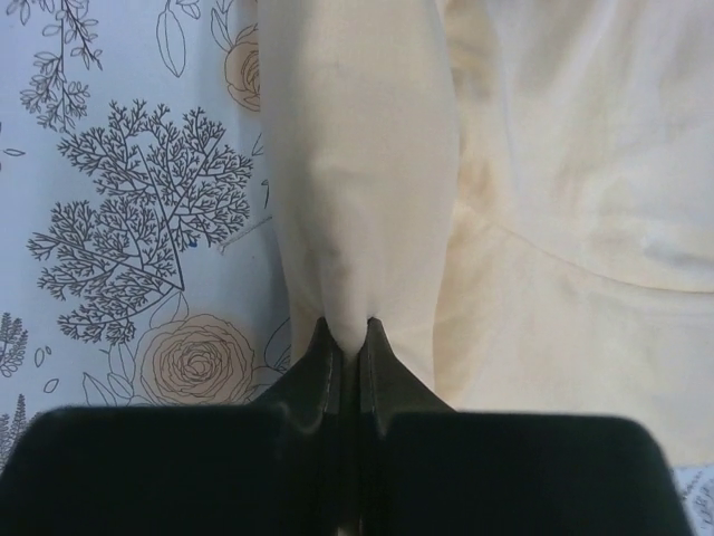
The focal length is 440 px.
1. Can you tell me which is farther away, the spot at (602, 102) or the spot at (151, 238)?
The spot at (602, 102) is the farther one.
2. Estimate depth: the spot at (499, 354).
It's roughly 7in from the lens.
3. Estimate the camera's range to the spot at (315, 48).
Somewhere near 5in.
4. Please tell me the depth of the spot at (606, 53) as seen from the camera.
7in from the camera.
5. Would you say the spot at (609, 327) sits under 10in away from the camera? Reply YES or NO.
YES
6. How far is the spot at (488, 344) from where the picture was taken?
That's 7in.
